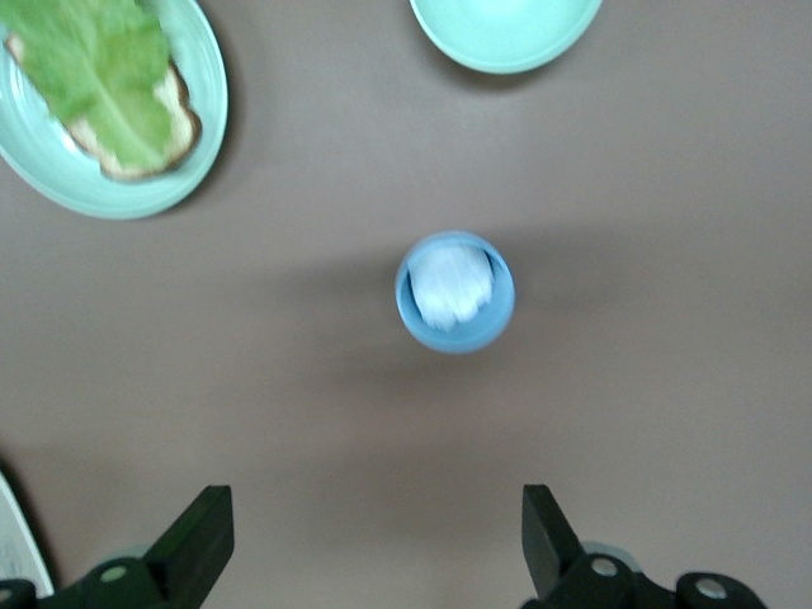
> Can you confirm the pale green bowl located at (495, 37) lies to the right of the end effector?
Yes.
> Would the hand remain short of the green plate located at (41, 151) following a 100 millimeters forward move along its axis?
Yes.
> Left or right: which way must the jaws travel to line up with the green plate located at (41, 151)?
Left.
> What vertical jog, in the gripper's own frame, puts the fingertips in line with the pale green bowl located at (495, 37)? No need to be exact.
Up by 0.25 meters.
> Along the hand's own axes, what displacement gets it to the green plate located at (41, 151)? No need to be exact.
Left by 0.29 meters, up by 0.17 meters, forward by 0.25 meters.
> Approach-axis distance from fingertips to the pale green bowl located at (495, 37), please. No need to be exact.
Around 0.22 meters.
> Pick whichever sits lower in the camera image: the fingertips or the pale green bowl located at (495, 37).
The fingertips.
